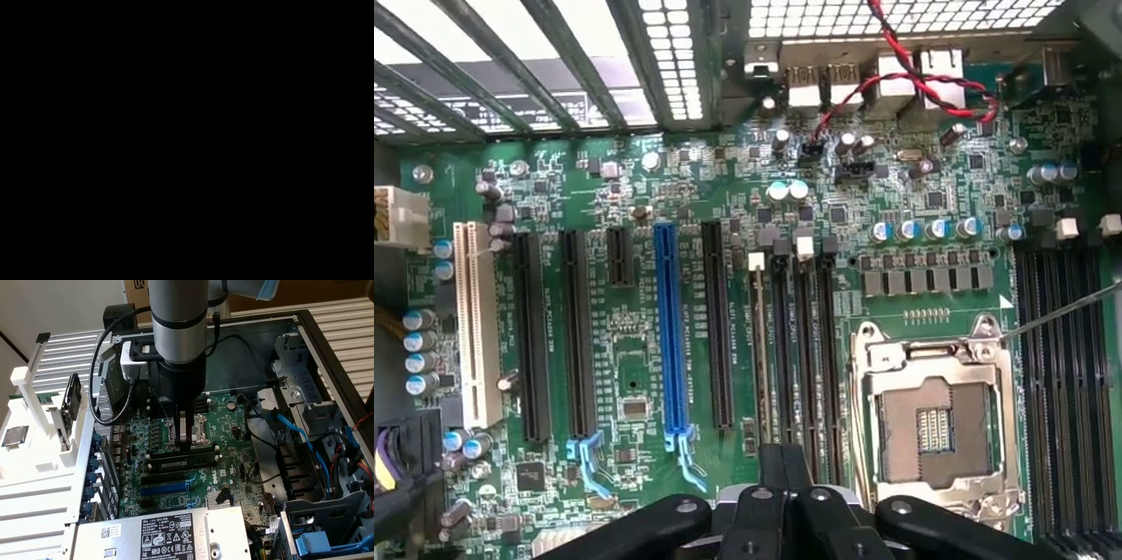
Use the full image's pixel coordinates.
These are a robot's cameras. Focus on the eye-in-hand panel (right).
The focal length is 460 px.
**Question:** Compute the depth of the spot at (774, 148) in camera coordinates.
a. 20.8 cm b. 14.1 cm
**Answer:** a.

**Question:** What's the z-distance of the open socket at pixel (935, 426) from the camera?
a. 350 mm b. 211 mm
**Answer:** b.

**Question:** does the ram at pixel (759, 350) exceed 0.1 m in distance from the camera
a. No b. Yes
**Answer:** b.

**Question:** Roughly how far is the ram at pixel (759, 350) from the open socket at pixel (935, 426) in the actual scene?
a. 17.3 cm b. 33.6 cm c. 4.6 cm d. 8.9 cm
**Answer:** d.

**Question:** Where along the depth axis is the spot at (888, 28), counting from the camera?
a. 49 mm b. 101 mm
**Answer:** b.

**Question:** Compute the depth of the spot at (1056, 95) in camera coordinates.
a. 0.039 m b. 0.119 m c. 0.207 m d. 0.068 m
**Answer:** c.

